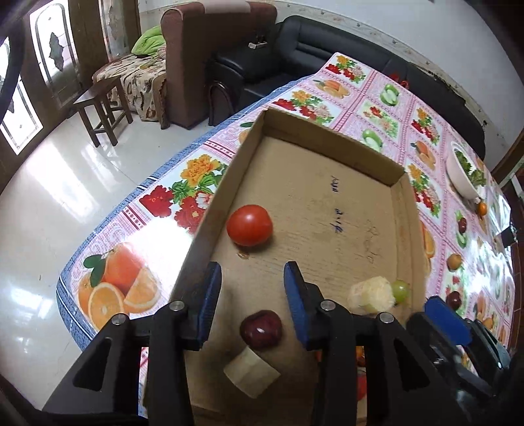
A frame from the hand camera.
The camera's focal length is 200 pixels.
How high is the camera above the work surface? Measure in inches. 6 inches.
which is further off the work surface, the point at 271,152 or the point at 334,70 The point at 334,70.
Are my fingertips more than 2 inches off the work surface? No.
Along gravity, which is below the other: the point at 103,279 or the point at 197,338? The point at 103,279.
